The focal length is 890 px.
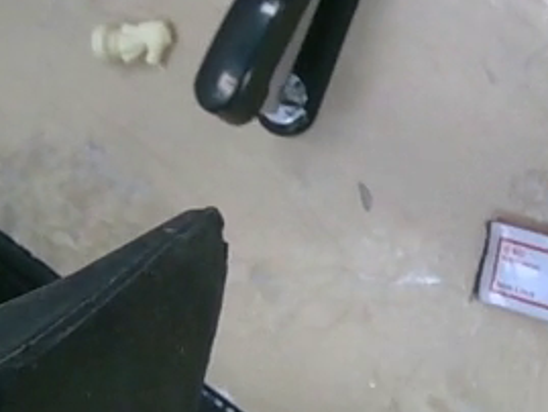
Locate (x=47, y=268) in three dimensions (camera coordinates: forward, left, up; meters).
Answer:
(0.581, 0.132, -0.036)

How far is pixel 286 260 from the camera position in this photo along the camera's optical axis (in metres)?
0.488

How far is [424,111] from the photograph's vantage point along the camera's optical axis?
436mm

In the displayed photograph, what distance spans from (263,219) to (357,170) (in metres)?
0.063

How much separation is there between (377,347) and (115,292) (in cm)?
36.4

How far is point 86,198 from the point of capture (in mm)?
561

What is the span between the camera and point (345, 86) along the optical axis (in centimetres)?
46.0

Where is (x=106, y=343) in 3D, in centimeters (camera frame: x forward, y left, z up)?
(10.9, 1.8, -1.5)

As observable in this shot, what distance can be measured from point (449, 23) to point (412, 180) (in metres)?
0.081

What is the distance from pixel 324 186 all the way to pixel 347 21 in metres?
0.087

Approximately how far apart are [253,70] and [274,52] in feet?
0.053

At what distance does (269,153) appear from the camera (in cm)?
48.8

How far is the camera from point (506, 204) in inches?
16.42

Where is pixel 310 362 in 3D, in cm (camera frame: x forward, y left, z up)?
(48.4, -2.2, -8.2)

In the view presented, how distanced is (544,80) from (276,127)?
0.480 feet

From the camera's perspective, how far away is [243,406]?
510 millimetres

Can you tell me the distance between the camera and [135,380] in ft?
0.386

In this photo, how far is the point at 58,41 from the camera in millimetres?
564
